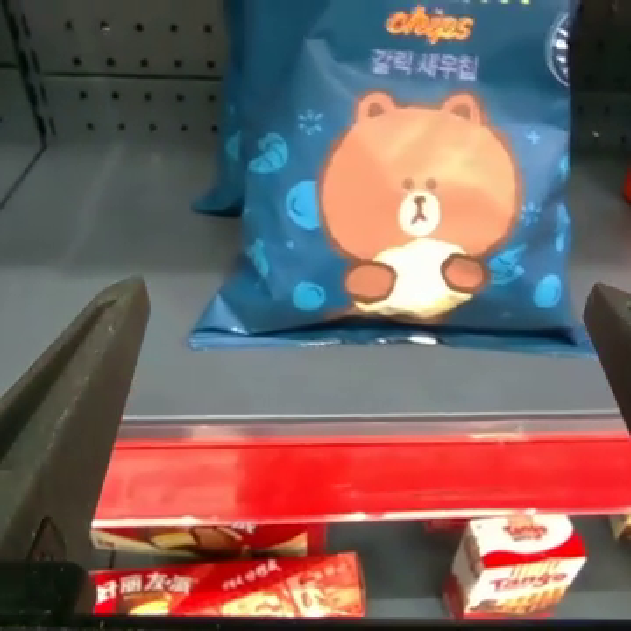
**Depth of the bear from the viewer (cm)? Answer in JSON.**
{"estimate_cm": 23.6}

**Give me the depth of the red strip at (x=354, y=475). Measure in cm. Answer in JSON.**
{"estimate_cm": 24.8}

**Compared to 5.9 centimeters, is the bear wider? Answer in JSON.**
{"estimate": true}

